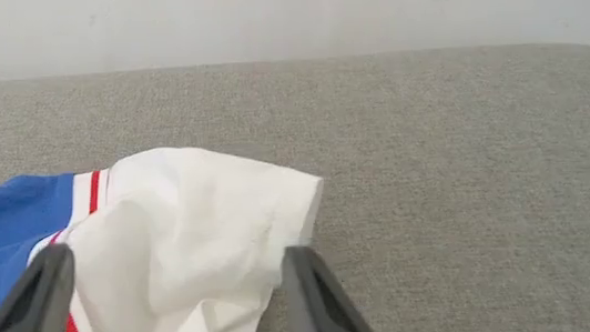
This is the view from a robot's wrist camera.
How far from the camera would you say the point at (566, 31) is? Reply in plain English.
The distance from the camera to the point at (566, 31) is 581 millimetres.

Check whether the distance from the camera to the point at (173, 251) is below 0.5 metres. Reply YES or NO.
YES.

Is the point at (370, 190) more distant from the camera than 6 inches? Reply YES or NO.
YES.

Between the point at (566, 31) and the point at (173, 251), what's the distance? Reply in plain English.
The direct distance between the point at (566, 31) and the point at (173, 251) works out to 504 millimetres.

